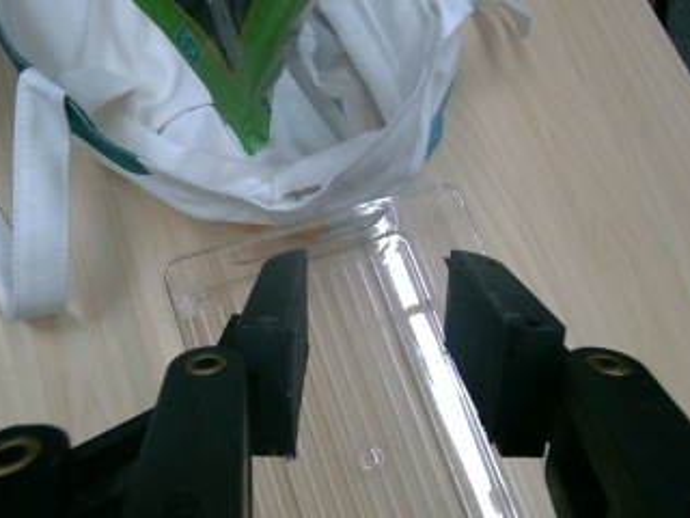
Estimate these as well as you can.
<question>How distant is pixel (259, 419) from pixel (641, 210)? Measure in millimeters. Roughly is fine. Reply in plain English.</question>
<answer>Close to 391mm.</answer>
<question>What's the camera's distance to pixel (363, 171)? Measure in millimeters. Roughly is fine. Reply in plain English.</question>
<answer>That's 220mm.</answer>
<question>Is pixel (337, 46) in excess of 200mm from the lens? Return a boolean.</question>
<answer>true</answer>
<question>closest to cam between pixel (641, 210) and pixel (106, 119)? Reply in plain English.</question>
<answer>It's pixel (106, 119).</answer>
